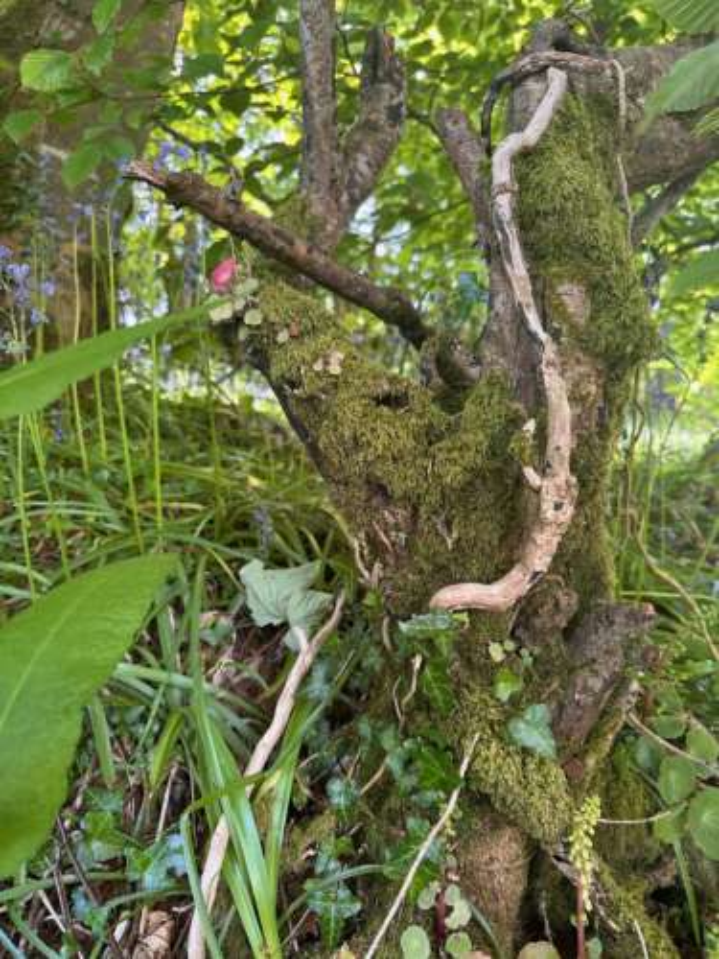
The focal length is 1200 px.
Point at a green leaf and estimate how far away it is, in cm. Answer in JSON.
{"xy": [282, 595], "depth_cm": 114.8}
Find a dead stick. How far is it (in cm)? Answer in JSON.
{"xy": [553, 390], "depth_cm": 93.3}
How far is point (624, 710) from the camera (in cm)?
99.5
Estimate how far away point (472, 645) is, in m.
0.980
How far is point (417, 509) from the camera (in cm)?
98.3
